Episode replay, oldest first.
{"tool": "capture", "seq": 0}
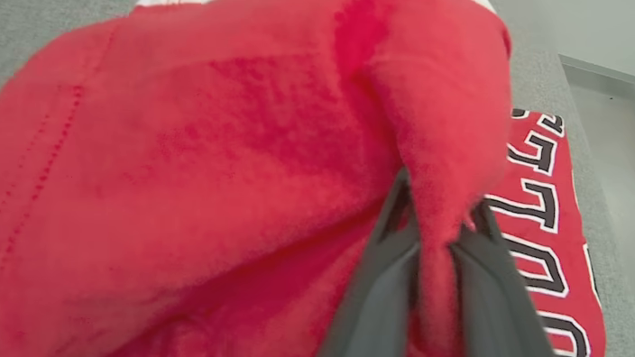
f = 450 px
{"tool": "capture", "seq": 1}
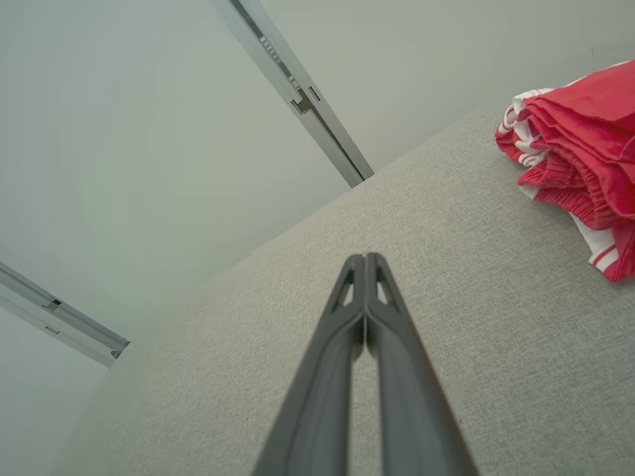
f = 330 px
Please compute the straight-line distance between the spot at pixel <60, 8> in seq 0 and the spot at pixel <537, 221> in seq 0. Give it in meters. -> about 0.259 m
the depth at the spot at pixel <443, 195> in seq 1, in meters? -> about 0.337 m
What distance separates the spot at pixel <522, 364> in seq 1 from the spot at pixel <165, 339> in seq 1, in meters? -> about 0.539 m
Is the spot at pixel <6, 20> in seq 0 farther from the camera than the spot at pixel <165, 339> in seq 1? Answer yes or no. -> no
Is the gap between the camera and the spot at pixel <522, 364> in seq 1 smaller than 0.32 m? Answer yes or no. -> yes
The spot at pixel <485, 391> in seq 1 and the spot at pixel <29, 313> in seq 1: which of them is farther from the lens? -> the spot at pixel <29, 313> in seq 1
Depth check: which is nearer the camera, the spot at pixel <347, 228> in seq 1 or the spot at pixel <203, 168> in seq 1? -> the spot at pixel <347, 228> in seq 1
